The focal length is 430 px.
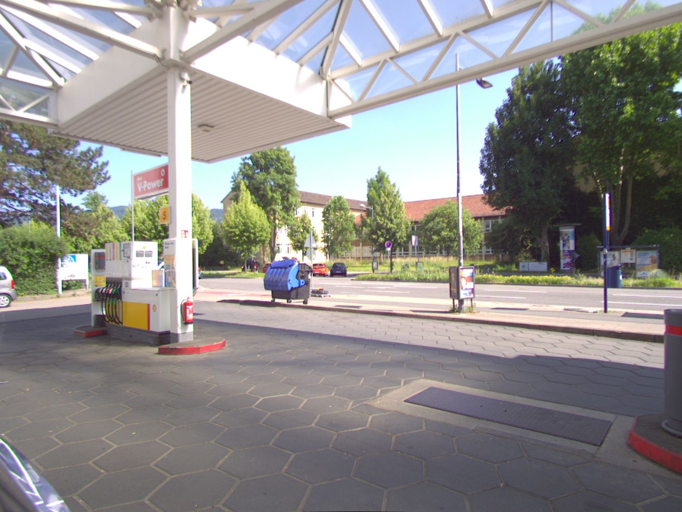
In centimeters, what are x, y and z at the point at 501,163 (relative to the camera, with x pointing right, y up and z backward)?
(1484, 833, -3865)

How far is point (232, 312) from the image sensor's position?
1322cm

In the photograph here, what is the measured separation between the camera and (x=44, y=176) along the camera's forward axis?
85.7ft

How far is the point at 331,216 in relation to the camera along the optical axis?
72.4m

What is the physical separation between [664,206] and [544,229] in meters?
10.9

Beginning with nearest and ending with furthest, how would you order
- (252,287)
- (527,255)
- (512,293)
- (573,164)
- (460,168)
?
(460,168) < (512,293) < (252,287) < (573,164) < (527,255)

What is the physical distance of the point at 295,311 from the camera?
12.9 m

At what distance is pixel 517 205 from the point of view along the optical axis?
37203 millimetres

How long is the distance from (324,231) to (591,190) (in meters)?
41.4

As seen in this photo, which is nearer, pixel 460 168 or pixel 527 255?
pixel 460 168

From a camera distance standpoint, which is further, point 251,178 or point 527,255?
point 251,178

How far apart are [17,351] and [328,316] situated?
6570mm

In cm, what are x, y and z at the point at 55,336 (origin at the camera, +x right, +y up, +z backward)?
(-636, -173, -976)

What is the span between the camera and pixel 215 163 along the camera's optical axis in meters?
15.3

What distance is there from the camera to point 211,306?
1508 cm

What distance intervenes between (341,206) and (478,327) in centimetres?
6476

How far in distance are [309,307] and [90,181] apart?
21.9 m

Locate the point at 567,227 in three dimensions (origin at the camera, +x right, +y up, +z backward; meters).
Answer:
(20.17, 2.48, -37.12)

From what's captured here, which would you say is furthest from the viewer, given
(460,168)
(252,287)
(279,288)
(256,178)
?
(256,178)

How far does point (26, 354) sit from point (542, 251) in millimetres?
41014

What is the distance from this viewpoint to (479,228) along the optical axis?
57.3 metres

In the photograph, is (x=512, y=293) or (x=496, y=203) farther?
(x=496, y=203)

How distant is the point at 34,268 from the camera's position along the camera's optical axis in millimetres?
20384
